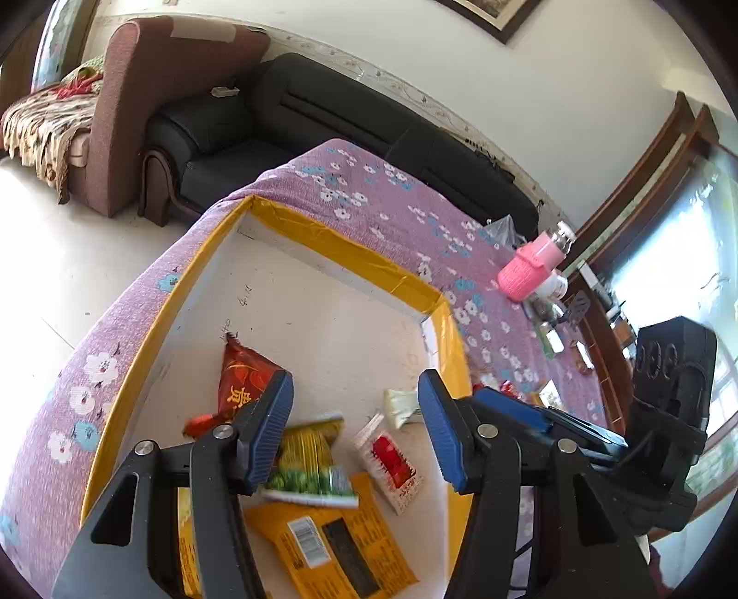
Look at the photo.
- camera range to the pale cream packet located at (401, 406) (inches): 8.0
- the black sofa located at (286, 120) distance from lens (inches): 45.9
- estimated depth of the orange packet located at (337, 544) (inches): 4.5
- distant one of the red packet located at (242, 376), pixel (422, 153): pixel (422, 153)
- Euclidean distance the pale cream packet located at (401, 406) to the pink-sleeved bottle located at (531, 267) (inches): 16.2
